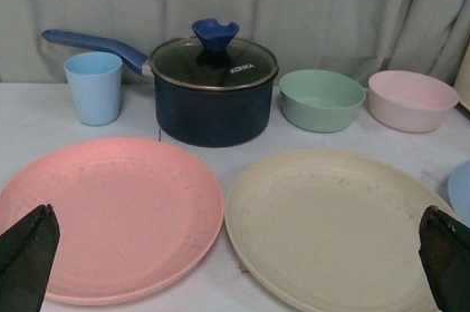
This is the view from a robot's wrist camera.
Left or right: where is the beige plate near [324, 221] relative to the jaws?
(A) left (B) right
(B) right
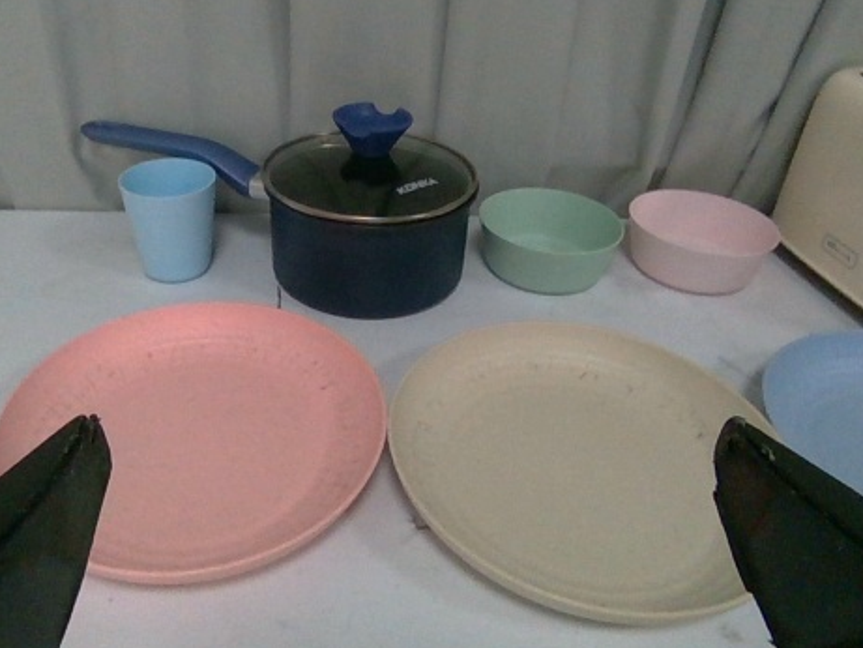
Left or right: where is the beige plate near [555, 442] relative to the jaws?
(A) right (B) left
(A) right
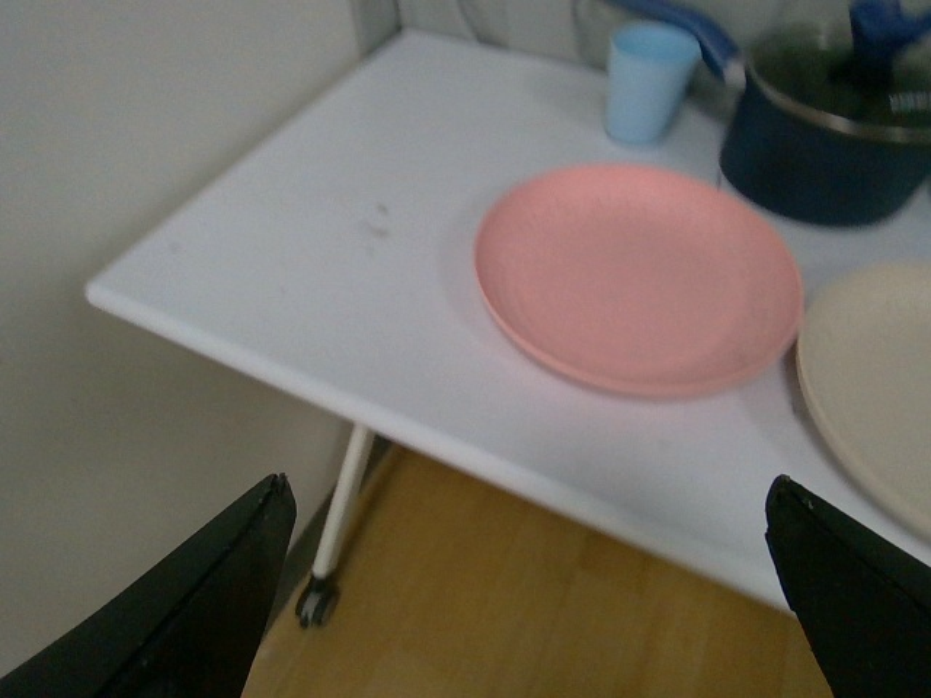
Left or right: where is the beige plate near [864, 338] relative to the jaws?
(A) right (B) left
(A) right
